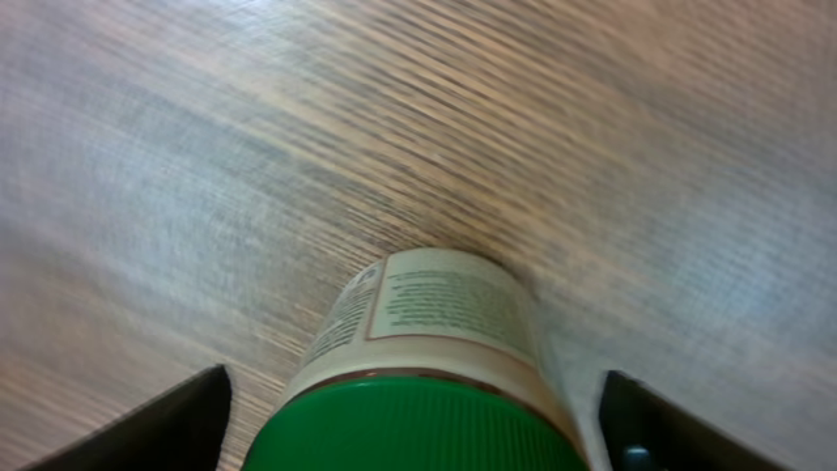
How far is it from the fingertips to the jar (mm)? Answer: Approximately 31 millimetres.
